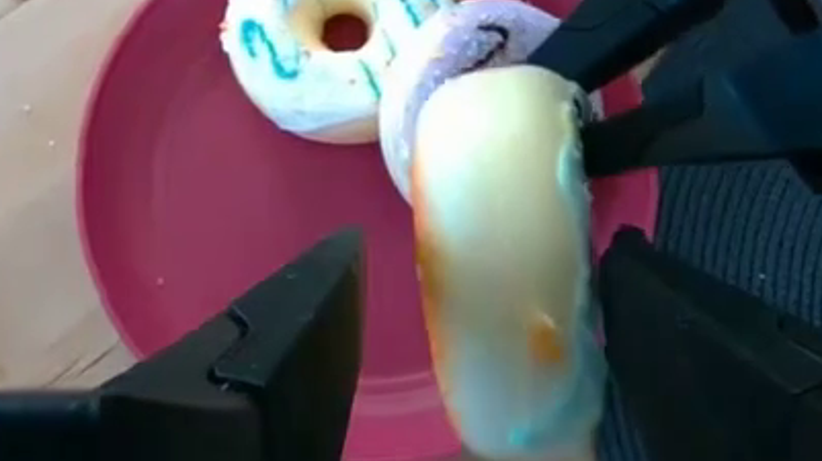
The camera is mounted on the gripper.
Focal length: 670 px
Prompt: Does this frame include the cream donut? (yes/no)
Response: yes

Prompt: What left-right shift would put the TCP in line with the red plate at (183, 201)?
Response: left: 101 millimetres

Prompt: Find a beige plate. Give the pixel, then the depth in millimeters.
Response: no beige plate in view

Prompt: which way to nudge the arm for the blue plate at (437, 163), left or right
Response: no blue plate in view

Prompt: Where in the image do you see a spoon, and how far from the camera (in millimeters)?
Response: not visible

